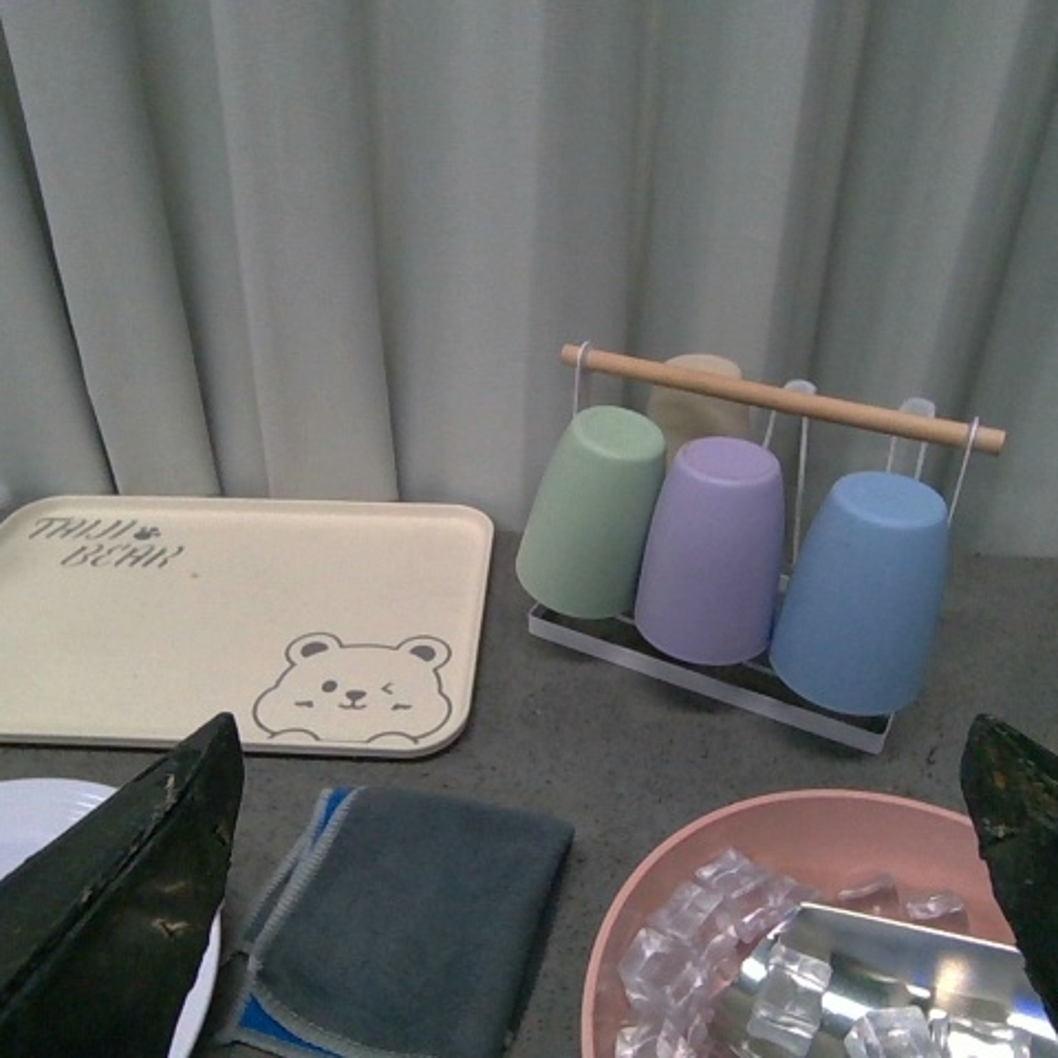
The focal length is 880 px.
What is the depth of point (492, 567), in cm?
65.8
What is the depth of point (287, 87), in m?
0.523
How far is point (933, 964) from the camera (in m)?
0.292
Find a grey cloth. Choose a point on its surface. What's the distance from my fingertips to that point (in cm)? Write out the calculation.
Where the fingertips would meet: pixel (581, 736), depth ≈ 10.0 cm
Grey cloth: pixel (391, 946), depth ≈ 36.8 cm
Forward = object depth - fingertip depth = 36.8 - 10.0 = 26.8 cm
Right of the fingertips ≈ -5.9 cm
Down from the fingertips ≈ 14.9 cm
Distance = √(forward² + right² + down²) = √(26.8² + (-5.9)² + 14.9²) = 31.2 cm
